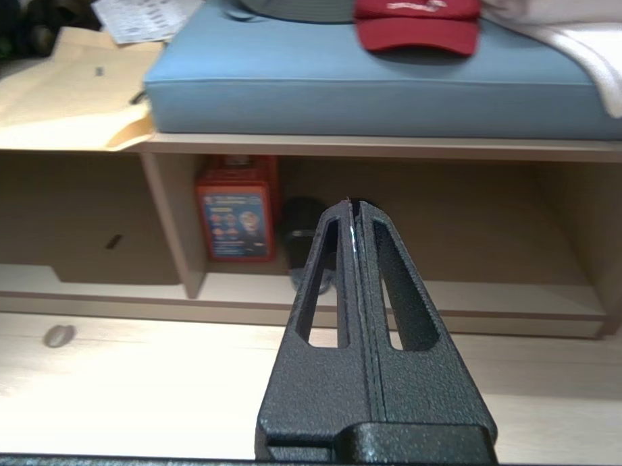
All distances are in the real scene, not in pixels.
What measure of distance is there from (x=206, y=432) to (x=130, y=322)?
12.01 inches

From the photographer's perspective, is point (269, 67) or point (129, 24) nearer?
point (269, 67)

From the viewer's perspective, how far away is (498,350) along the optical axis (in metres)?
0.848

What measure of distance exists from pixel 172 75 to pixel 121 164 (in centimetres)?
68.8

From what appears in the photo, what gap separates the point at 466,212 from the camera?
1.035 metres

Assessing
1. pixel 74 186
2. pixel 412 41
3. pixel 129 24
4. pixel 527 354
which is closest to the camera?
pixel 412 41

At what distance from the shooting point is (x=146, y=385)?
0.810m

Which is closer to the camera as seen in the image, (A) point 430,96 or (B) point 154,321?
(A) point 430,96

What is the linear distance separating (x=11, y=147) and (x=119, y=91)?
19.0cm

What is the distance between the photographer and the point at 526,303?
0.836 m

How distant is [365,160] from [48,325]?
847 mm

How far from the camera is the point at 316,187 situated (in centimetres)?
111.7

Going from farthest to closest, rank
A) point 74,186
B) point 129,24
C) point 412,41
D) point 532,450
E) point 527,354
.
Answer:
point 74,186
point 129,24
point 527,354
point 532,450
point 412,41

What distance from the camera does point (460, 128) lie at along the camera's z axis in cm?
60.6

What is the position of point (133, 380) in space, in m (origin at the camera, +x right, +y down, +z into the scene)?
(-0.331, 0.274, 0.818)

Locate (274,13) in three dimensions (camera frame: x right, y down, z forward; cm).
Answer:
(-5.7, -34.9, 69.6)

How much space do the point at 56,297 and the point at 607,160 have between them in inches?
39.27

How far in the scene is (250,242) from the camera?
89.0cm

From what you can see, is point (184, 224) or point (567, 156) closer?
point (567, 156)

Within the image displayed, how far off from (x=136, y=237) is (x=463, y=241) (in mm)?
733

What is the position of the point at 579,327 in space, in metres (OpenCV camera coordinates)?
(0.521, 0.183, 0.838)

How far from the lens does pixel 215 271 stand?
2.984 ft

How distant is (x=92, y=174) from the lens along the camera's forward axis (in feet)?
3.845
